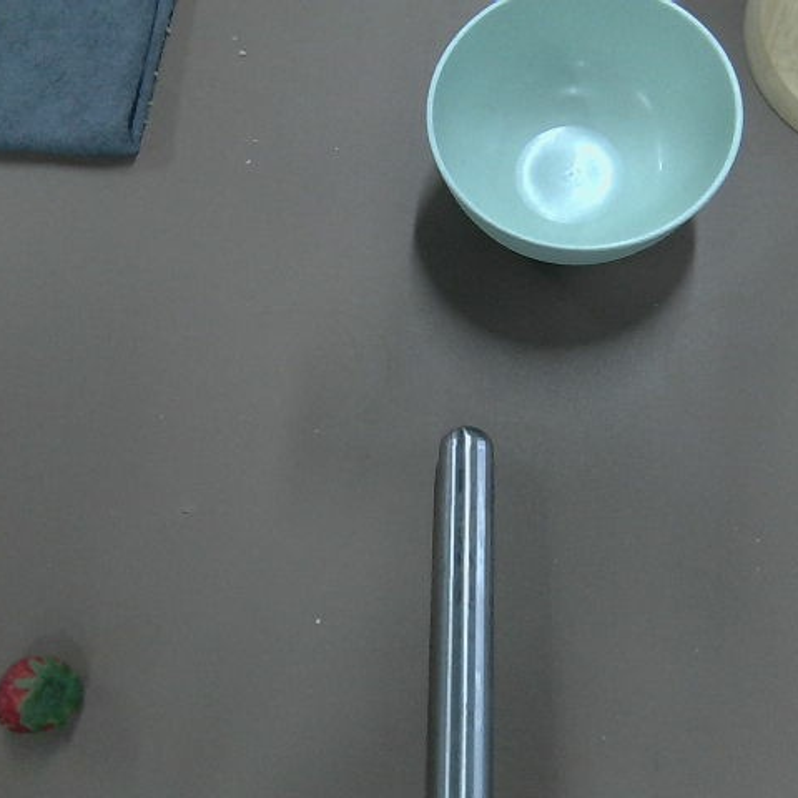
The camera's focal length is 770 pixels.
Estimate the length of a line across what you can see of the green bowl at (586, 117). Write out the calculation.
Actual size ≈ 13.2 cm
Edge pixels: (428, 132), (740, 132)
Size in the image = 740 - 428 = 312 px
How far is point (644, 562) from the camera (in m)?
0.33
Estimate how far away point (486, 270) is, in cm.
37.5
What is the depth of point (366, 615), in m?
0.34
